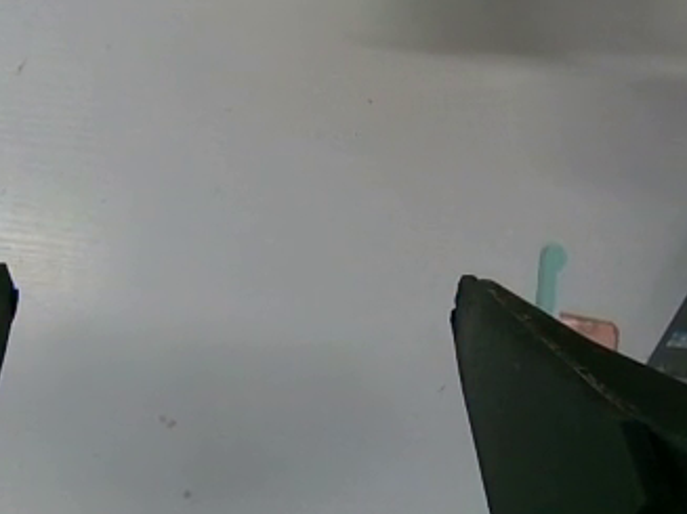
- Has the spot at 261,164 got more than 1 m of space between it and the camera? Answer in JSON.
- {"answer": false}
- what is distance between the spot at 269,359 and the spot at 261,164
Measure in meters. Answer in JSON.
- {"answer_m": 0.113}
- distance camera the spot at 320,110
Measure in meters. Answer in JSON.
- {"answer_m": 0.494}
- camera to the spot at 629,401 distance pls
Measure in meters. Answer in JSON.
- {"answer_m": 0.091}
- Guess how far the spot at 194,1 is from the lens. Measure in meters. Answer in JSON.
- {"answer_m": 0.472}
- Is the spot at 618,498 set back farther from the camera than the spot at 305,91? Answer in JSON.
- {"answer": false}
- Give me the range from the camera to the spot at 269,359. Measure in meters. Answer in JSON.
- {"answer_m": 0.475}
